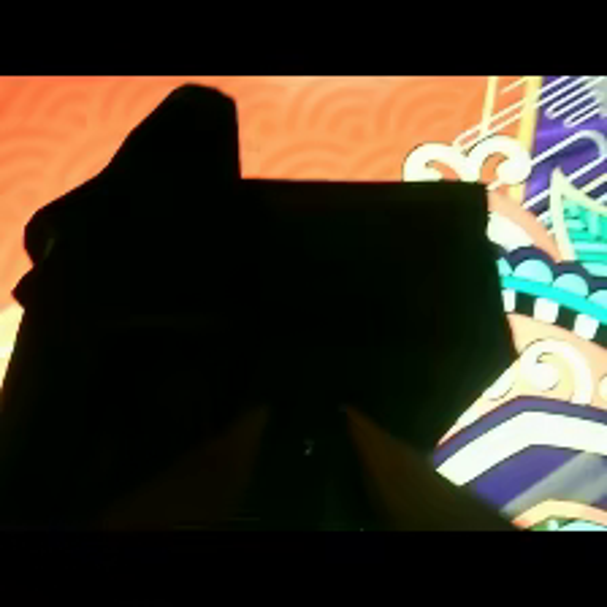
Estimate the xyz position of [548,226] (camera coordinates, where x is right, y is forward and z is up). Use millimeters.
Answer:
(199, 488, 67)

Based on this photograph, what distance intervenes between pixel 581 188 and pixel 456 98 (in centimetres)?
11.6

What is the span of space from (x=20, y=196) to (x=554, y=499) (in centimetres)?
43.7

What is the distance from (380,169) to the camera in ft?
1.585

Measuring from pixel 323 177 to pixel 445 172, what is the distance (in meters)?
0.092

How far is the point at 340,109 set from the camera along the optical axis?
1.598 ft

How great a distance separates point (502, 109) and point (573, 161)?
6.6cm

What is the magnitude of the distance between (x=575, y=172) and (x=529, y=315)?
117 mm

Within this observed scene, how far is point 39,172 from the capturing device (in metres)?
0.464

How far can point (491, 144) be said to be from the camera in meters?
0.492

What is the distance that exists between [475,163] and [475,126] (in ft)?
0.099

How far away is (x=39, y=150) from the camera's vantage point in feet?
1.527

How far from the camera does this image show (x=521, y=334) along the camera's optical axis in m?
0.475

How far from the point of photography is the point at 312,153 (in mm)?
481

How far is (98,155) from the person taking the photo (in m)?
0.469

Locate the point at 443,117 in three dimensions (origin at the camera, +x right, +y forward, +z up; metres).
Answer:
(0.120, 0.492, 0.149)

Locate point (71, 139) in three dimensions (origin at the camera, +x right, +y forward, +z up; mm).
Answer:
(-153, 468, 127)

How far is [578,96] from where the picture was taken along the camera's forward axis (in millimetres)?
502
